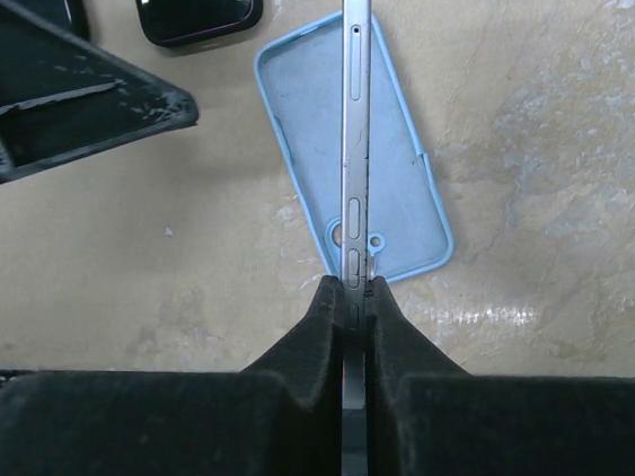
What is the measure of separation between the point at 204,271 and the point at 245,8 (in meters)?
0.160

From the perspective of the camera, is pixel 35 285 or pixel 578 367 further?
pixel 35 285

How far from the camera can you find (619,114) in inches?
9.53

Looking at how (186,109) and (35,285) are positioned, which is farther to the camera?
(35,285)

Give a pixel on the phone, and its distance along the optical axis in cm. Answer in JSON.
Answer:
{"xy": [355, 128], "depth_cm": 12.8}

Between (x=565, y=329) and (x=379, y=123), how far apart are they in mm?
158

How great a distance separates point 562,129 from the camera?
251 mm

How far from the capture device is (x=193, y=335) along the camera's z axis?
334mm

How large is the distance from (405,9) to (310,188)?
11.3 cm

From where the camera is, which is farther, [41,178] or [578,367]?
[41,178]

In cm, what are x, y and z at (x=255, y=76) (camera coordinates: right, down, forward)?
(-3.6, -9.6, 29.4)

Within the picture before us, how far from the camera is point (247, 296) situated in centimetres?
31.8

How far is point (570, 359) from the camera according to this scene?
0.268 meters

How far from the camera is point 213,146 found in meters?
0.309

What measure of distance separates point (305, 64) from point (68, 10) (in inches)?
5.98

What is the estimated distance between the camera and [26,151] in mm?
197

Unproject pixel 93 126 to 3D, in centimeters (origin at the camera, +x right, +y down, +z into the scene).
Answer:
(-9.1, -4.5, 20.8)

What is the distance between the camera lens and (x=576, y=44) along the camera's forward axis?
0.243 metres
